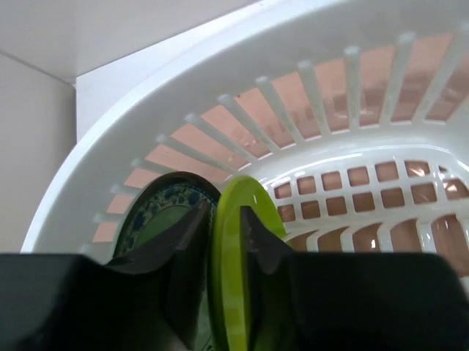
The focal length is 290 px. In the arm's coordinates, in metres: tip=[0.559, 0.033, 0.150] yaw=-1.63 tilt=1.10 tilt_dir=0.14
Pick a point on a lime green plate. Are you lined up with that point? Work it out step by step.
Lime green plate: at (233, 278)
Spot straight below the gripper: (223, 210)
Error right in the picture: about 0.001 m
Error up in the picture: about -0.036 m
Picture right, in the arm's axes = (cos(yaw), sin(yaw)) = (cos(-1.63), sin(-1.63)) = (-0.059, -0.998)
Picture up, in the arm's axes = (-sin(yaw), cos(yaw)) = (0.998, -0.059)
Move = error right * picture right + error up * picture up = 0.001 * (-0.059, -0.998) + (-0.036) * (0.998, -0.059) = (-0.036, 0.001) m
Goal = tip + move = (0.559, 0.033) + (-0.036, 0.001) = (0.523, 0.034) m
Length of the move = sqrt((-0.036)^2 + 0.001^2) = 0.036 m
Lined up (within 0.02 m)? 0.036 >= 0.02, so no
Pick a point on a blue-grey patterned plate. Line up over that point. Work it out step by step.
Blue-grey patterned plate: at (155, 213)
Spot straight below the gripper: (223, 210)
Error right in the picture: about -0.059 m
Error up in the picture: about 0.001 m
Picture right, in the arm's axes = (cos(yaw), sin(yaw)) = (cos(-1.63), sin(-1.63)) = (-0.059, -0.998)
Picture up, in the arm's axes = (-sin(yaw), cos(yaw)) = (0.998, -0.059)
Move = error right * picture right + error up * picture up = -0.059 * (-0.059, -0.998) + 0.001 * (0.998, -0.059) = (0.004, 0.059) m
Goal = tip + move = (0.559, 0.033) + (0.004, 0.059) = (0.563, 0.092) m
Length of the move = sqrt(0.004^2 + 0.059^2) = 0.059 m
Lined up before the move (within 0.02 m)? 0.059 >= 0.02, so no
